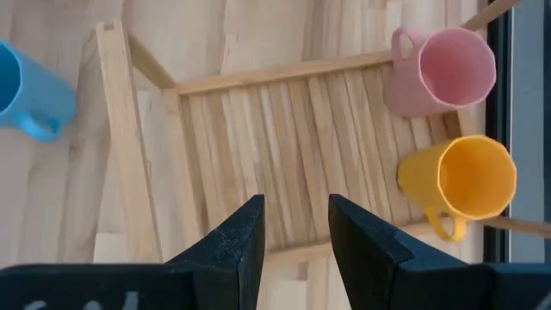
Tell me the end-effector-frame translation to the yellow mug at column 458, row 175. Move 21.5 centimetres right, 8.3 centimetres down and 21.3 centimetres forward.
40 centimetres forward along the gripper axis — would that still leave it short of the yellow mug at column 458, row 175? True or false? false
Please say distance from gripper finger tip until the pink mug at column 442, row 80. Estimated at 34.4 centimetres.
